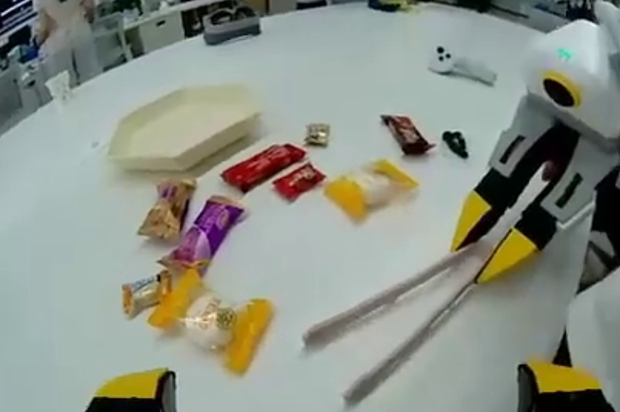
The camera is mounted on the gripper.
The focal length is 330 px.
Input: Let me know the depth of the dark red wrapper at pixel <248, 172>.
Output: 29.9 cm
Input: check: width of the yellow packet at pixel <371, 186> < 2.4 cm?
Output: Nope
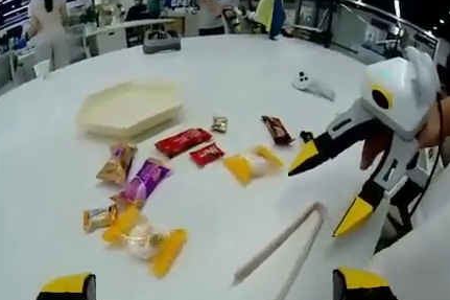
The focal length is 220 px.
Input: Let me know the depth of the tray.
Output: 40.9 cm
